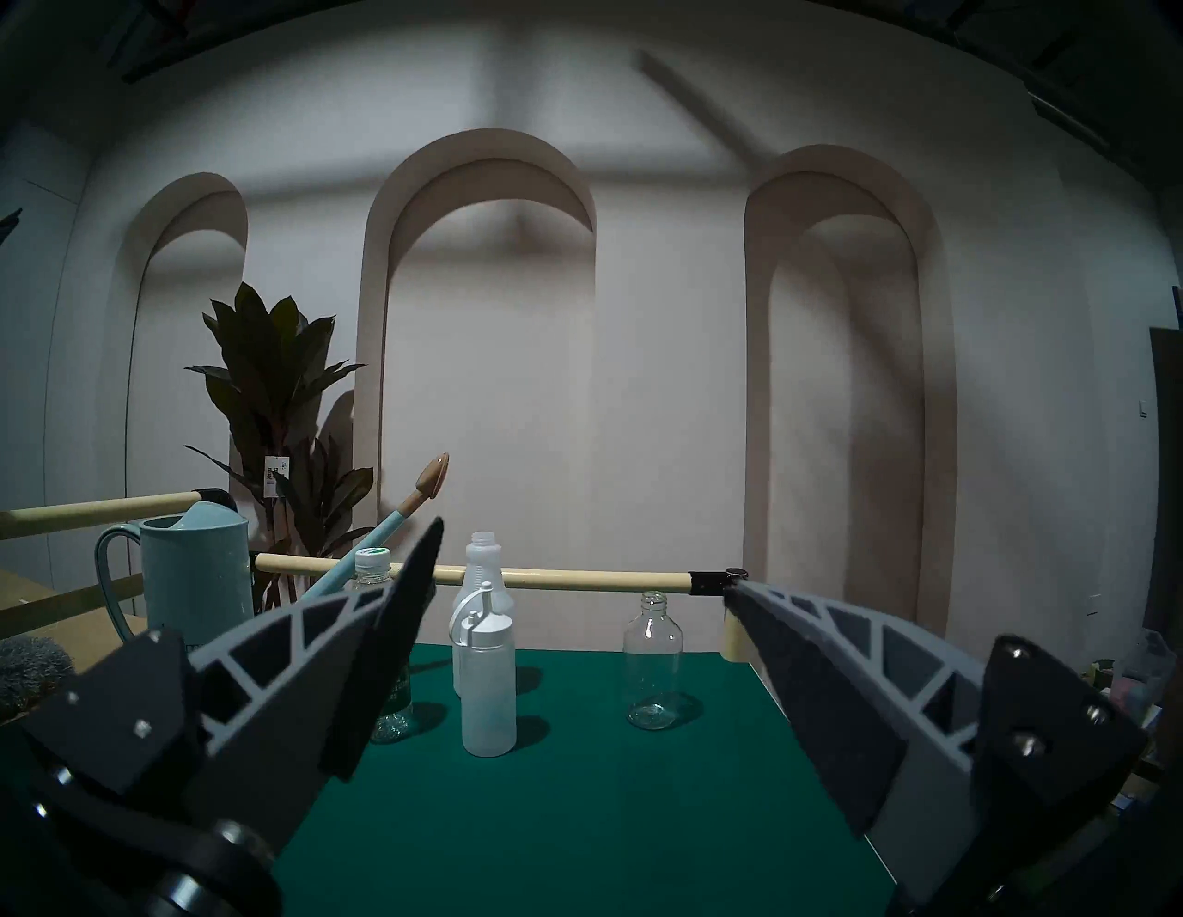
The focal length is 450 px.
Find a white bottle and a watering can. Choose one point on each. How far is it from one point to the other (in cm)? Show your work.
White bottle: pixel (482, 635), depth ≈ 39.1 cm
Watering can: pixel (195, 555), depth ≈ 37.8 cm
Offset in the image plane ≈ 28.9 cm
Depth offset = 39.1 − 37.8 = 1.3 cm
Straight-line distance = √(offset in the image plane² + depth offset²) = √(28.9² + 1.3²) = 28.9 cm
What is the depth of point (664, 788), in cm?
35.3
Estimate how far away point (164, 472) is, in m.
1.640
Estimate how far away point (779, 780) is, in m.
0.352
